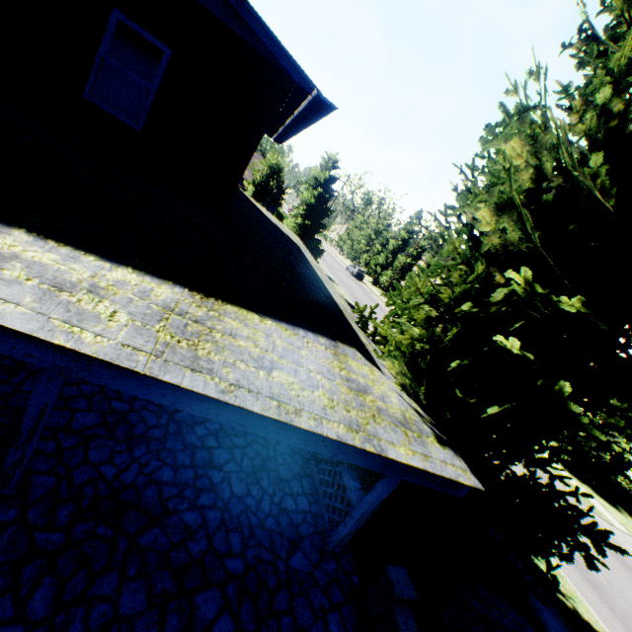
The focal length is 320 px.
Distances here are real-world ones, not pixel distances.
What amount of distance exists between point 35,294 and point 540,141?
673 cm

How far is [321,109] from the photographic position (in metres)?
6.68

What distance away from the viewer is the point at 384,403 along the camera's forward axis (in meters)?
5.09

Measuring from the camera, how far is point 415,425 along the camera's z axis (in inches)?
202

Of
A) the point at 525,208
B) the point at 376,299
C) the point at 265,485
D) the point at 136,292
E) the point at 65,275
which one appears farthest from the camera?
the point at 376,299

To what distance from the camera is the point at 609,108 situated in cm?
409

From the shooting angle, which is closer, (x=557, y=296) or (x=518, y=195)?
(x=518, y=195)

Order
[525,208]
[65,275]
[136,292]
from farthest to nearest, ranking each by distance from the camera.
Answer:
[525,208], [136,292], [65,275]

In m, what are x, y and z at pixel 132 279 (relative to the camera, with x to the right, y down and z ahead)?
(-2.21, -0.43, 3.81)

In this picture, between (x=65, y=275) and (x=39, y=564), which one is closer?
(x=65, y=275)

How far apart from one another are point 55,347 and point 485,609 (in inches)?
317

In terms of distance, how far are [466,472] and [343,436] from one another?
2.49 metres

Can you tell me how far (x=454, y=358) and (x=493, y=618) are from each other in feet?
15.4

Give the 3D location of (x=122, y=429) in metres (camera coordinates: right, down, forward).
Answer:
(-3.52, 2.06, 5.77)

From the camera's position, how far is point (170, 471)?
5582 mm

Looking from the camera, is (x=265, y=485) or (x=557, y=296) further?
(x=265, y=485)

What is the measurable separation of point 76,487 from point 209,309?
3296 mm

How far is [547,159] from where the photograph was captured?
15.8 ft

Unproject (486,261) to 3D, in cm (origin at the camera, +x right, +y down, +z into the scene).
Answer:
(355, -114, 658)

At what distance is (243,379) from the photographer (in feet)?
12.0

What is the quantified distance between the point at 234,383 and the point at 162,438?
11.8ft

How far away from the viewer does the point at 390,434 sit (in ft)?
15.0

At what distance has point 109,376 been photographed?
9.93 ft
